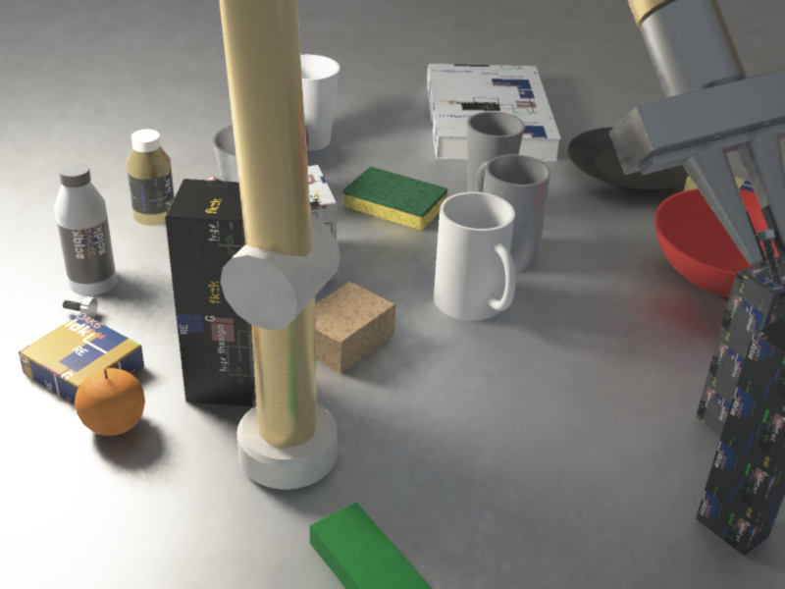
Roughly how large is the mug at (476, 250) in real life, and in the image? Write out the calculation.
True size ~ 13.4 cm
Edge pixels: (472, 320), (481, 192)
Size in the image = sqrt((481 - 472)**2 + (320 - 192)**2) = 128 px
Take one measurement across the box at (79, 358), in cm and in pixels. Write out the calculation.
True size ~ 8.6 cm
Edge pixels: (40, 383), (121, 334)
Size in the image = sqrt((121 - 40)**2 + (383 - 334)**2) = 95 px
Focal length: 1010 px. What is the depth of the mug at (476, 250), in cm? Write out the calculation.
Distance = focal length * true size / size in the image = 1010 * 13.4 / 128 = 105.7 cm
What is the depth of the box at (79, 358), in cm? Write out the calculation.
Distance = focal length * true size / size in the image = 1010 * 8.6 / 95 = 91.4 cm
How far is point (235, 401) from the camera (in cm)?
93.8
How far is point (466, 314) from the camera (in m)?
1.057
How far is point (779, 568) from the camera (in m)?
0.809
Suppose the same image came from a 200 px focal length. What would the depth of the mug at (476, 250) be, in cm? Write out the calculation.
Distance = focal length * true size / size in the image = 200 * 13.4 / 128 = 20.9 cm
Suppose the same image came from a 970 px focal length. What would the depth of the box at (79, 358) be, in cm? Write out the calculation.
Distance = focal length * true size / size in the image = 970 * 8.6 / 95 = 87.8 cm
